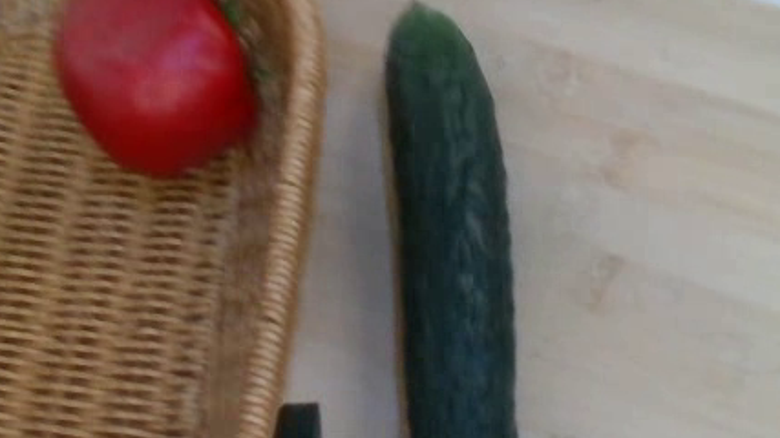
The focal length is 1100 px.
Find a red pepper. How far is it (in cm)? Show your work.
Location: (152, 62)
Endpoints: (77, 115), (229, 24)
Size in pixels = √((229 - 77)² + (115 - 24)²) = 177 px
True size ≈ 6.1 cm
Distance from the camera = focal length × true size / size in pixels = 1100 × 6.1 / 177 = 37.9 cm
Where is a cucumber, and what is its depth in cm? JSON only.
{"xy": [457, 336], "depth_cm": 34.6}
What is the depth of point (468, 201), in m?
0.37
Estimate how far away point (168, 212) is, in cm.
42.3
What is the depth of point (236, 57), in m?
0.38
